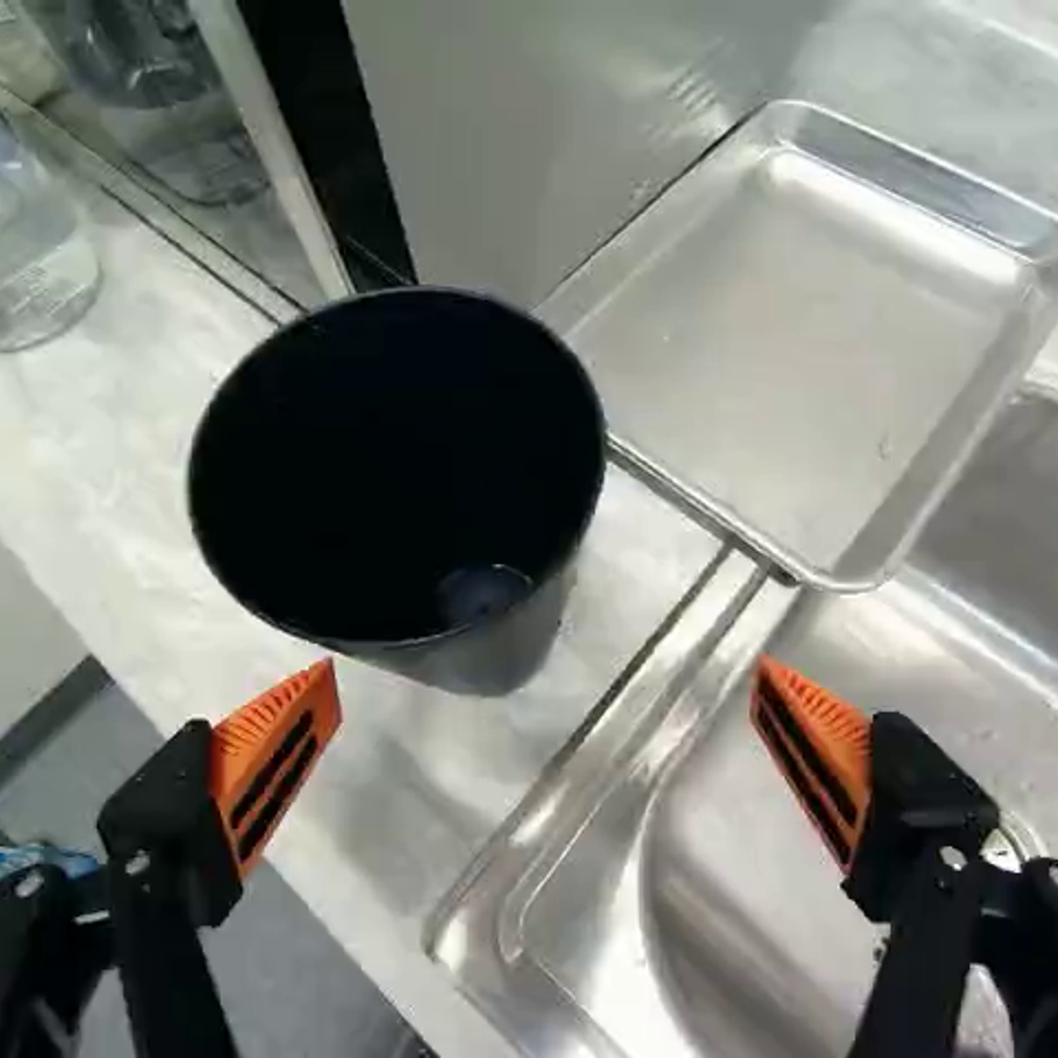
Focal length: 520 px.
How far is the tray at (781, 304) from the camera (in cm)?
30.3
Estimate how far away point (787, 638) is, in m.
0.452
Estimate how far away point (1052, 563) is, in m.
0.374
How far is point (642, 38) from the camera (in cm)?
22.9
